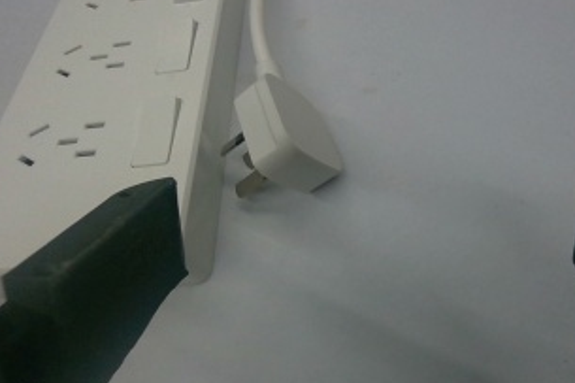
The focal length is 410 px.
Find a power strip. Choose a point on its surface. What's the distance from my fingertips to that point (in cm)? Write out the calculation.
Where the fingertips would meet: pixel (371, 189), depth ≈ 11.2 cm
Power strip: pixel (115, 121), depth ≈ 15.7 cm
Ahead = object depth - fingertip depth = 15.7 - 11.2 = 4.5 cm
Right of the fingertips ≈ -9.5 cm
Down from the fingertips ≈ -2.3 cm
Straight-line distance = sqrt(ahead^2 + right^2 + down^2) = sqrt(4.5^2 + (-9.5)^2 + (-2.3)^2) = 10.8 cm
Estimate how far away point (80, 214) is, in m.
0.138
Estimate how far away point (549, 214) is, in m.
0.140
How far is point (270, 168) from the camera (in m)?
0.133
